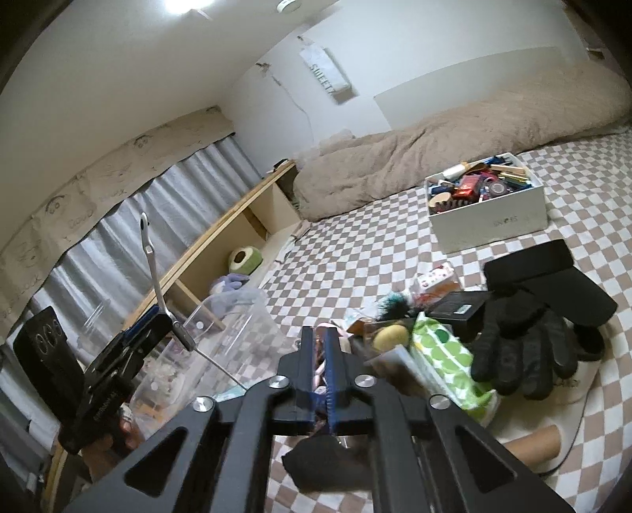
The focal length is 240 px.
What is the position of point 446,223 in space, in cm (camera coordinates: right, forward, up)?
(29.0, 49.3, 11.0)

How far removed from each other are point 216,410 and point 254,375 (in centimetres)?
40.2

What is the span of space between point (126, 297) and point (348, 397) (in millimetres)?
1054

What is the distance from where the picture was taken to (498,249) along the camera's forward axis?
44.4cm

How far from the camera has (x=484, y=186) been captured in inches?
18.23

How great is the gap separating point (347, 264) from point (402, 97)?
2.878 feet

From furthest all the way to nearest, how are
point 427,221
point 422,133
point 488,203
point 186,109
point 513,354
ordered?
1. point 186,109
2. point 422,133
3. point 427,221
4. point 488,203
5. point 513,354

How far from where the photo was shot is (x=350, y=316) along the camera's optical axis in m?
0.570

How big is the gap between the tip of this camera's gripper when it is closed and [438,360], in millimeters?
220

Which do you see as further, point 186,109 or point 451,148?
point 186,109

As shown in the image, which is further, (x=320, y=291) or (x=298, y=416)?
(x=320, y=291)

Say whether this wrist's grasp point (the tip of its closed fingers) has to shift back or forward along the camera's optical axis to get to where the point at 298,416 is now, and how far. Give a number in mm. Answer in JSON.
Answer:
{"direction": "back", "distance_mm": 60}

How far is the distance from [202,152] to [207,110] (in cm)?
34.5

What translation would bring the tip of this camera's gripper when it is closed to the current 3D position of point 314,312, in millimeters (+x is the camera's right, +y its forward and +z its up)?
(-13, 548, -77)

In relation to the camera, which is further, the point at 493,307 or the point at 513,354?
the point at 493,307

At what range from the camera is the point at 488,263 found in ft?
0.929

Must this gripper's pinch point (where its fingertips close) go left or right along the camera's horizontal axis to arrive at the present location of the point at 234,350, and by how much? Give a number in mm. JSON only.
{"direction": "left", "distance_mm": 143}

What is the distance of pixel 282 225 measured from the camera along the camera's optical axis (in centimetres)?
129.2

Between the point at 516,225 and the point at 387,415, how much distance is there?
0.573 m

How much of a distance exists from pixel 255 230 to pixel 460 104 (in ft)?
4.162

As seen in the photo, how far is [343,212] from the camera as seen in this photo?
108.0 cm

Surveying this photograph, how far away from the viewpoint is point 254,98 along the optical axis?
3.709ft

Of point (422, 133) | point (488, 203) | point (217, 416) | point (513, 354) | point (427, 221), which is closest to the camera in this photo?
point (217, 416)

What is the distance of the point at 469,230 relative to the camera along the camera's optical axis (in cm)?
47.7

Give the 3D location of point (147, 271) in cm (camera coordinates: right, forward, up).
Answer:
(-72.6, 85.8, 0.1)

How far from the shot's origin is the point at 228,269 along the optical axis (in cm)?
112.7

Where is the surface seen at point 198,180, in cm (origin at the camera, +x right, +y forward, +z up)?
(-63.9, 112.9, 49.1)
